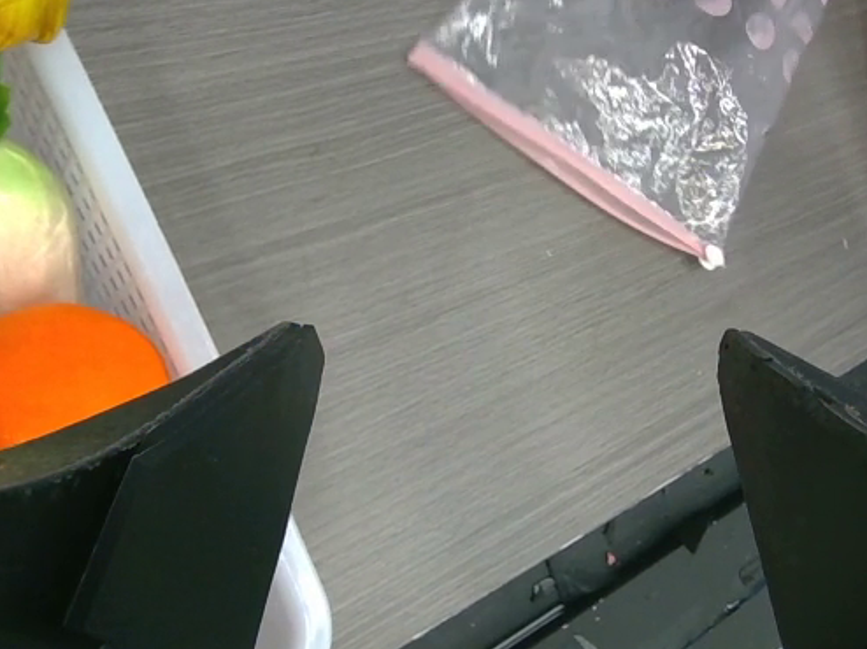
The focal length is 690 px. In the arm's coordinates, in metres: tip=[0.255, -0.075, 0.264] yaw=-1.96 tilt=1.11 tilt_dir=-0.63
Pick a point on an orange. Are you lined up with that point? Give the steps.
Orange: pixel (51, 365)
Spot straight below the gripper: (317, 364)
Gap right in the image ≈ -0.104 m
Gap up in the image ≈ -0.005 m
Image right, in the arm's axes = (cos(yaw), sin(yaw)) = (cos(-1.96), sin(-1.96)) = (-0.379, -0.925)
Image up, in the arm's axes = (-sin(yaw), cos(yaw)) = (0.925, -0.379)
Move = gap right × image right + gap up × image up = -0.104 × (-0.379, -0.925) + (-0.005) × (0.925, -0.379) = (0.035, 0.098) m
New position = tip + move = (0.255, -0.075) + (0.035, 0.098) = (0.290, 0.023) m
Distance to move = √(0.035² + 0.098²) = 0.104 m
Lined up (within 0.02 m)? 0.104 ≥ 0.02, so no
